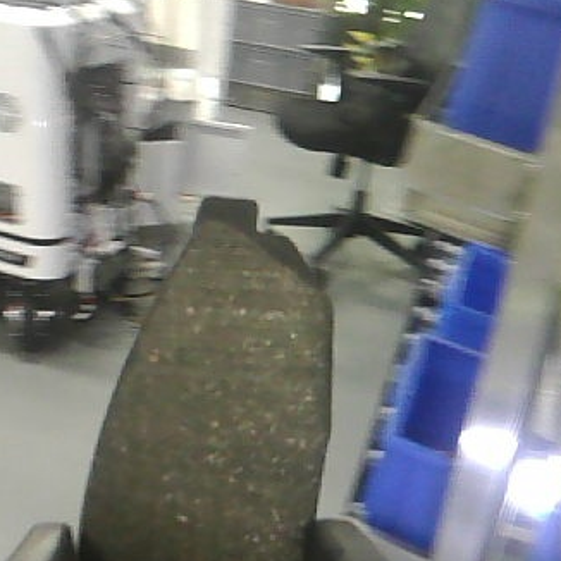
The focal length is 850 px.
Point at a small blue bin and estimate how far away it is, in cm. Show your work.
Pixel: (408, 480)
Endpoints: (392, 534), (444, 341)
Size in pixels = √((444 - 392)² + (534 - 341)²) = 200 px
True size ≈ 28.5 cm
Distance from the camera = focal length · true size / size in pixels = 850 · 28.5 / 200 = 121.1 cm
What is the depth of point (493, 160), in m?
0.888
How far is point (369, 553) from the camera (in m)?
0.107
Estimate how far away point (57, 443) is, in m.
1.934
